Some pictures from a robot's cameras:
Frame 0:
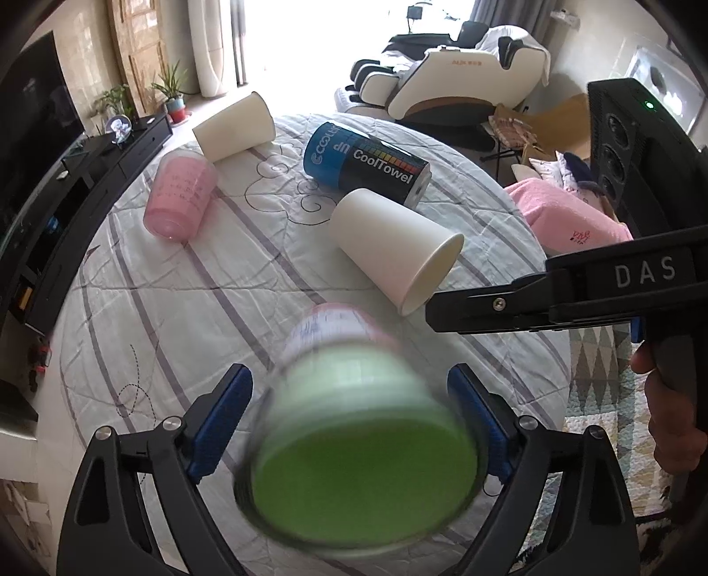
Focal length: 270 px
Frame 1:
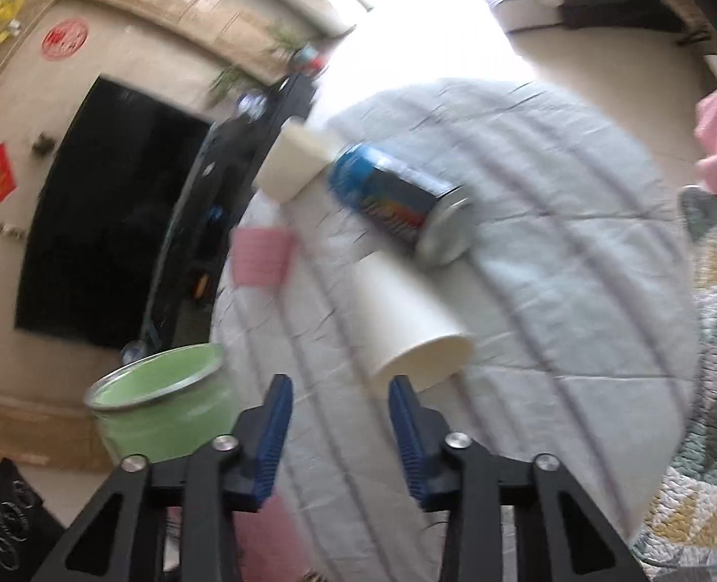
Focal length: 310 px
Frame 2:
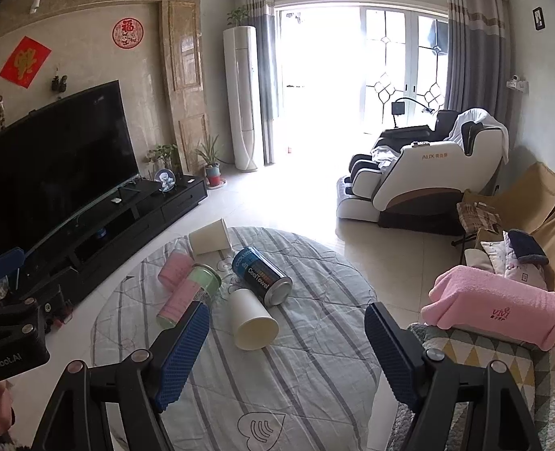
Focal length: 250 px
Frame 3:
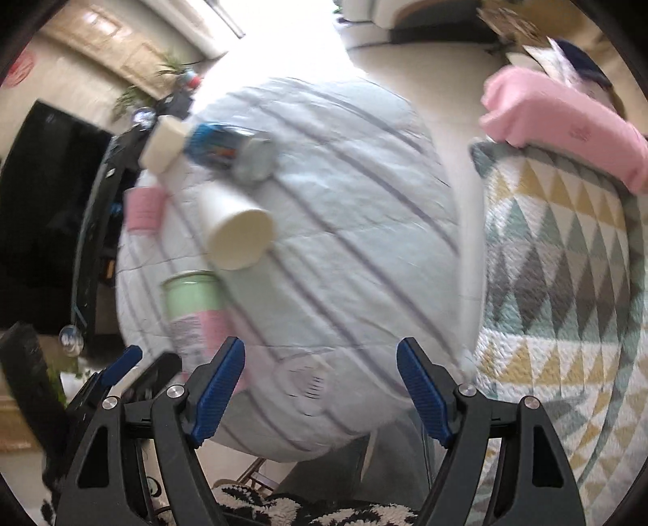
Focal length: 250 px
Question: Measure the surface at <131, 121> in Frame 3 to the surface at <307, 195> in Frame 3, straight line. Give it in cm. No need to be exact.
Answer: ~195 centimetres.

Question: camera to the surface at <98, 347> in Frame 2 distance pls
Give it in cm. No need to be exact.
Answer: ~34 centimetres.

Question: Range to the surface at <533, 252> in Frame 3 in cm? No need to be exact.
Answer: ~43 centimetres.

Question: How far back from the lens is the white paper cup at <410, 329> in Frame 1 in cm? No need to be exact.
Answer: ~17 centimetres.

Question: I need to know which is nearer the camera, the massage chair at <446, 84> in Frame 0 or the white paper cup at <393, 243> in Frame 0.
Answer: The white paper cup.

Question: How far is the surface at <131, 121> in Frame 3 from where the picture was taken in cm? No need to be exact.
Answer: ~116 centimetres.

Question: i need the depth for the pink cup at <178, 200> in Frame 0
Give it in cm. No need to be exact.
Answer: ~19 centimetres.

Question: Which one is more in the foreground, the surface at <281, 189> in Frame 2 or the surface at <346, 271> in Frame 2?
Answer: The surface at <346, 271> in Frame 2.

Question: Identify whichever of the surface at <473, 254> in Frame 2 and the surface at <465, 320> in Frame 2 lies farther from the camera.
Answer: The surface at <473, 254> in Frame 2.

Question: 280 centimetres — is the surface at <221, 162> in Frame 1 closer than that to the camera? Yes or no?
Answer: Yes.

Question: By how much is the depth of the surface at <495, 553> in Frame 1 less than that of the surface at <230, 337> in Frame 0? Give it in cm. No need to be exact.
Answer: 15 centimetres.

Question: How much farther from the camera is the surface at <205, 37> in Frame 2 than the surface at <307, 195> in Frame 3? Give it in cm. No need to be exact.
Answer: 175 centimetres.

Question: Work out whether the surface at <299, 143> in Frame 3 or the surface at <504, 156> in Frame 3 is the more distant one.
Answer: The surface at <504, 156> in Frame 3.

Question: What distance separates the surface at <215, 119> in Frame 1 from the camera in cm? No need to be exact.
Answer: ~166 centimetres.

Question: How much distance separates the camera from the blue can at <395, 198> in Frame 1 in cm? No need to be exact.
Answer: ~20 centimetres.

